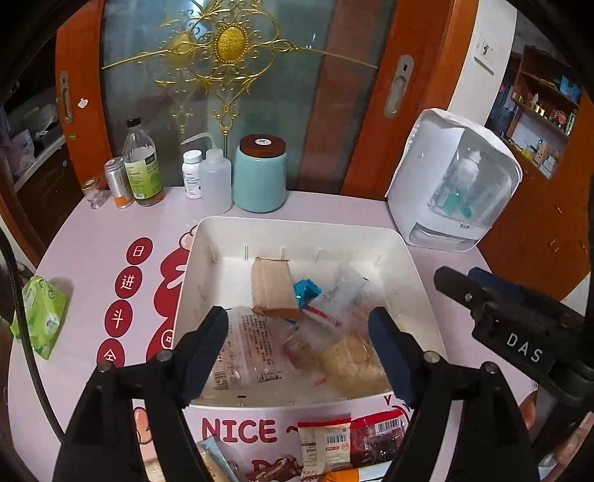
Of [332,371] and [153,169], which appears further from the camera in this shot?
[153,169]

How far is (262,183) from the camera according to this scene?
40.1cm

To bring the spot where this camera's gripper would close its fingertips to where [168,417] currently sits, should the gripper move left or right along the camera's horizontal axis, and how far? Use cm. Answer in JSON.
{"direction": "left", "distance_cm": 3.7}

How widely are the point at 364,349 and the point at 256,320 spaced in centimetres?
14.0

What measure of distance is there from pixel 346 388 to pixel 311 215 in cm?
34.1

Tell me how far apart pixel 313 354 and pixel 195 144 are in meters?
0.482

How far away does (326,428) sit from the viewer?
0.216m

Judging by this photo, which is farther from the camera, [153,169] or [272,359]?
[153,169]

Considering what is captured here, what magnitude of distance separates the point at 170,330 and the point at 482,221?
2.102 ft

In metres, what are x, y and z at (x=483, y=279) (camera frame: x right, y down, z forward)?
(0.161, 0.024, 0.144)

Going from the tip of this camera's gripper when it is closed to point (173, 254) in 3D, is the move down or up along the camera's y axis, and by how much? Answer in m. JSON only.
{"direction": "up", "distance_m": 0.029}

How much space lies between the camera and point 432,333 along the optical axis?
247mm

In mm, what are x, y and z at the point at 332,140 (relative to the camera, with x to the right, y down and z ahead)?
(87, -258, 481)

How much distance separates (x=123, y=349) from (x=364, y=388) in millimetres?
332

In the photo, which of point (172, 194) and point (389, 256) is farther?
point (172, 194)

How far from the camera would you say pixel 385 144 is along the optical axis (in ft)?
1.522

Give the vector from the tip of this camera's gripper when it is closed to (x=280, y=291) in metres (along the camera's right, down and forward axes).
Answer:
(-0.020, 0.020, 0.177)

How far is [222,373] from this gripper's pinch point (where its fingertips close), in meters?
0.156

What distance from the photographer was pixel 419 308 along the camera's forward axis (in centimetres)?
28.1

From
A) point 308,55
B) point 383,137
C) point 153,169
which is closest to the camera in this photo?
point 308,55

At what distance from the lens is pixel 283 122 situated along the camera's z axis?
1.443 feet

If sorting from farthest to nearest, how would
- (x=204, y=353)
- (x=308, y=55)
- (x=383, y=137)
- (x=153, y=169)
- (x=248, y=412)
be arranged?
(x=383, y=137) → (x=153, y=169) → (x=308, y=55) → (x=248, y=412) → (x=204, y=353)

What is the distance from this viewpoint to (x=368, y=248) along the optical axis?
1.247ft

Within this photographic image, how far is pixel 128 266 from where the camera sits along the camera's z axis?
32.2 cm

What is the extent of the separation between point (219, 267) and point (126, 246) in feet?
0.654

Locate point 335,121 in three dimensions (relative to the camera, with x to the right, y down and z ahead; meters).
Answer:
(0.088, -0.289, 0.443)

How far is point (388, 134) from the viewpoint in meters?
0.444
